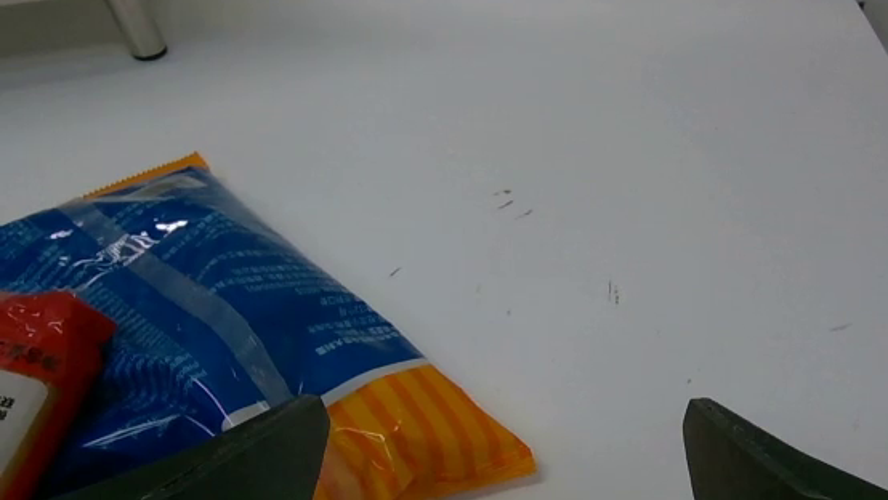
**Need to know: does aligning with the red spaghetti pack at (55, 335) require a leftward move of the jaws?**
Yes

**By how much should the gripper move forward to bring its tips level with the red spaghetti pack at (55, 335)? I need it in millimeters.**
51 mm

